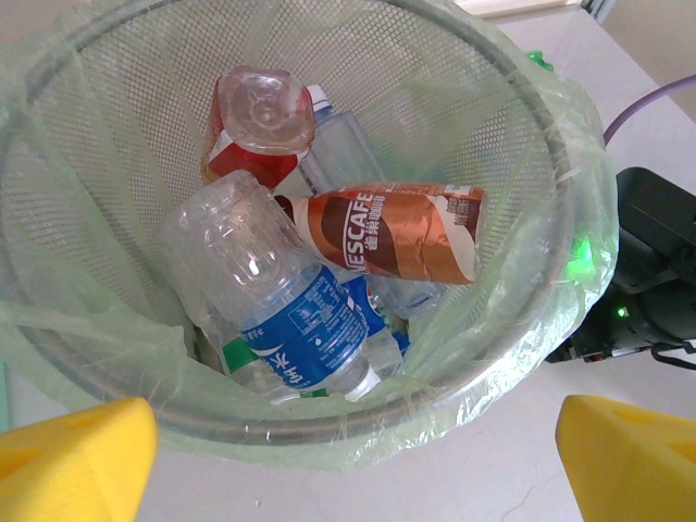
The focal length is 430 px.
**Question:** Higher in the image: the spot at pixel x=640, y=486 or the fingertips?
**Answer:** In the image, the fingertips appear higher than the spot at pixel x=640, y=486.

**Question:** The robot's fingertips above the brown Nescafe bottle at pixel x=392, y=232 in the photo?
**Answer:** No.

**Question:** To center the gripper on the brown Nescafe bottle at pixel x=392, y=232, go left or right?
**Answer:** Going by the photo, right.

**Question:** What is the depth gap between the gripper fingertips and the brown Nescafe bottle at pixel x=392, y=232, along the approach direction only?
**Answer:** 15.2cm or so.

